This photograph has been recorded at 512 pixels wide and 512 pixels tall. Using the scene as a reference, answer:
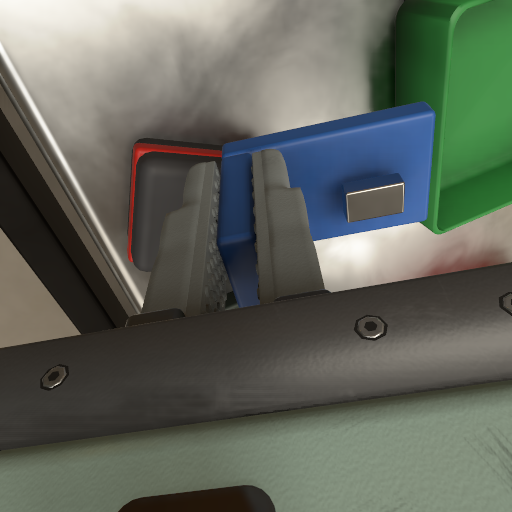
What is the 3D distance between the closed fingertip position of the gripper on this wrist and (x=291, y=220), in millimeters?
50

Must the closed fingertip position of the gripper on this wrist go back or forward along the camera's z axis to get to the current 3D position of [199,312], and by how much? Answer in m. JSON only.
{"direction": "back", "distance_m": 0.061}

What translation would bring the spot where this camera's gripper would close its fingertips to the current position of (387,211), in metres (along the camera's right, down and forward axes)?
(0.056, 0.011, 0.005)

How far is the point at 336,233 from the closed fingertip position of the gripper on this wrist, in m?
0.054

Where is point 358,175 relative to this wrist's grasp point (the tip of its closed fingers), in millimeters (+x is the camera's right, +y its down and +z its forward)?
(46, -4, 11)

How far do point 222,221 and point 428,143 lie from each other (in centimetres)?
8.8

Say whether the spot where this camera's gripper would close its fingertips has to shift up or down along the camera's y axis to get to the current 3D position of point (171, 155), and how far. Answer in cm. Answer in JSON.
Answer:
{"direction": "up", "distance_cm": 2.5}

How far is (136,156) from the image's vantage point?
8.34 inches

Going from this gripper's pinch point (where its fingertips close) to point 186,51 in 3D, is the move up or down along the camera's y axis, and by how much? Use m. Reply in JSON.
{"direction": "up", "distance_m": 0.082}

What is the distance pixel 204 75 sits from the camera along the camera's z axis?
22.9 centimetres

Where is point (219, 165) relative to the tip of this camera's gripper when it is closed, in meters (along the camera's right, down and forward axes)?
(-0.014, -0.021, 0.069)

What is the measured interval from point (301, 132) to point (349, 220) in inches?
1.51

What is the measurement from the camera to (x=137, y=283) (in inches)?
11.44

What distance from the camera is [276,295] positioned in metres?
0.086

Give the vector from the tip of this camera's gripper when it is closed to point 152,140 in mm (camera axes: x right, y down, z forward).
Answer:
(-52, -37, 78)

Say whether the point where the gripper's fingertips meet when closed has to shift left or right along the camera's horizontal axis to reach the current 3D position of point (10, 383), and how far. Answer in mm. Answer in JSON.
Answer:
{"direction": "left", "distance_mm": 34}

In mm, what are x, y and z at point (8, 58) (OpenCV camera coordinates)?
(-119, -95, 195)

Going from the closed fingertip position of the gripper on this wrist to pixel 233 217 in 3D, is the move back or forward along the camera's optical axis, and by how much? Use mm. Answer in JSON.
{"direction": "back", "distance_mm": 29}

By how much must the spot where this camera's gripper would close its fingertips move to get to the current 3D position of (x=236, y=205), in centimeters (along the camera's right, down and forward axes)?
(0.0, 1.2, -2.4)

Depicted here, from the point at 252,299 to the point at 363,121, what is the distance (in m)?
0.079
